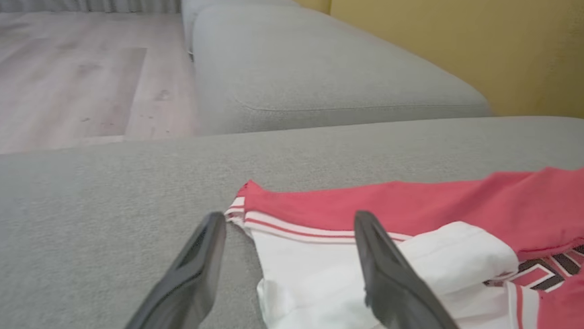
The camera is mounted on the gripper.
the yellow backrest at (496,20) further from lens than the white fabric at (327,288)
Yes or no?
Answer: Yes
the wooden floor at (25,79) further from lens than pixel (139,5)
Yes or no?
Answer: No
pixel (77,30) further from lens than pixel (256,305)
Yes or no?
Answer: Yes
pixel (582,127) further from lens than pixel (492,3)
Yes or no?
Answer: No
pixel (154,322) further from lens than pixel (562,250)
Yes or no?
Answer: No
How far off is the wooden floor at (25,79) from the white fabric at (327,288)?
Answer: Around 1844 millimeters
